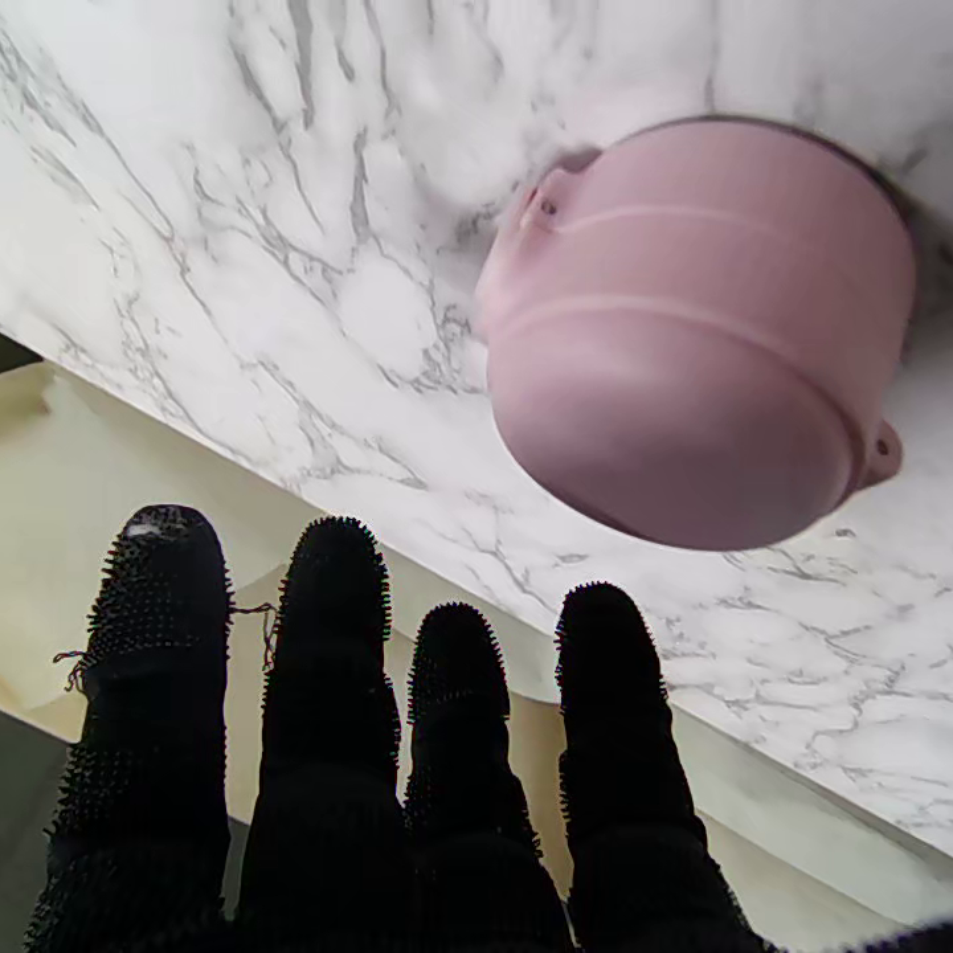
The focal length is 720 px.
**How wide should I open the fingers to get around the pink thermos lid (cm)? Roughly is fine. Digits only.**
6

